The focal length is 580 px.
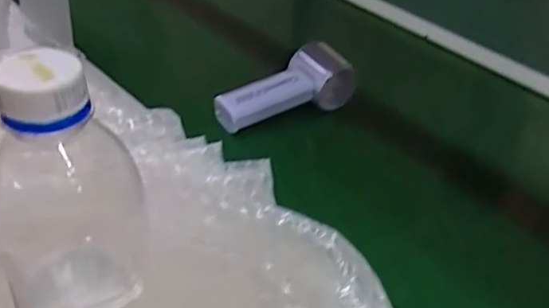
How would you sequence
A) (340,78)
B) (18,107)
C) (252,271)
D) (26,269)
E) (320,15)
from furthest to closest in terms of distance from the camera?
(320,15)
(340,78)
(252,271)
(26,269)
(18,107)

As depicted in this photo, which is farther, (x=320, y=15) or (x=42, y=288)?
(x=320, y=15)

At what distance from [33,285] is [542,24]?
1161 mm

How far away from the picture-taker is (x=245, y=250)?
32.1cm

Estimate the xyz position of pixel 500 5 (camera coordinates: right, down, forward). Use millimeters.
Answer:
(446, -292, 1150)

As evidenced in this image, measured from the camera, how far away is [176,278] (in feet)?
1.05

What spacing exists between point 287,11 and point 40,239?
735mm

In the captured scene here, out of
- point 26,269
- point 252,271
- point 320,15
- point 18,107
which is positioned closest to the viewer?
point 18,107

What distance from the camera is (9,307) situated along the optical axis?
11.86 inches

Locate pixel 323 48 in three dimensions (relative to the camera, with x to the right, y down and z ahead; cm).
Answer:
(5.4, -11.5, 63.8)

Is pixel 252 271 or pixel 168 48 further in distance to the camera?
pixel 168 48

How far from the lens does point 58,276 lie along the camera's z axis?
30.0 cm

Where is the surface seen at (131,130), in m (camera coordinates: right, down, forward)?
(-0.100, -0.016, 0.407)

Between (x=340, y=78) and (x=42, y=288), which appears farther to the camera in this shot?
(x=340, y=78)

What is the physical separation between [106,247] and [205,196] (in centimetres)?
5.8

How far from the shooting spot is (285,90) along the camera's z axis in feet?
1.99

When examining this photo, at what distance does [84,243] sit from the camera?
0.974ft

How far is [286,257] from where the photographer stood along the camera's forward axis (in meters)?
0.32

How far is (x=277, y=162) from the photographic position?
66.4 cm

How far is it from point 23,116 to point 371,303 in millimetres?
203

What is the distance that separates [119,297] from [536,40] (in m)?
1.13

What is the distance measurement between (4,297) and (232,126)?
31.7 cm

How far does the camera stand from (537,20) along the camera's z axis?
1179 mm
